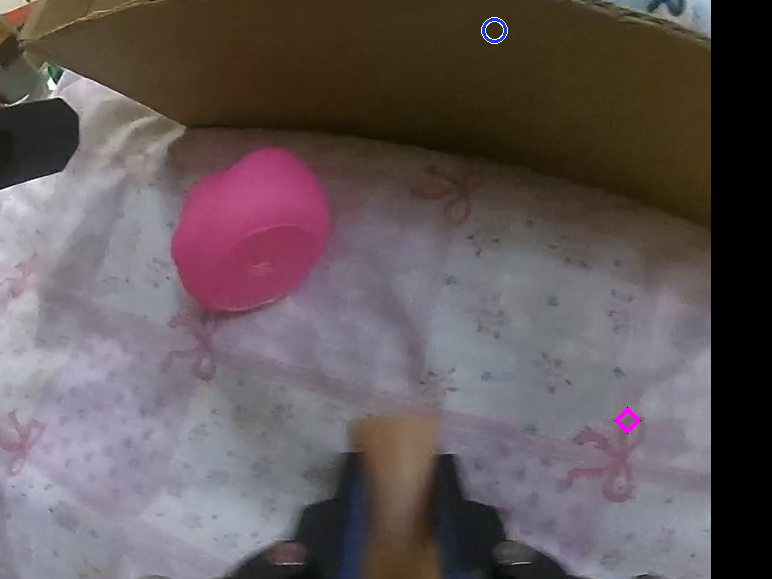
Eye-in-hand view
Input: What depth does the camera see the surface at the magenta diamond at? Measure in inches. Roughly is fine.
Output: about 4 inches
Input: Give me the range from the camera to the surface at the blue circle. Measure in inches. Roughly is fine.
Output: about 3 inches
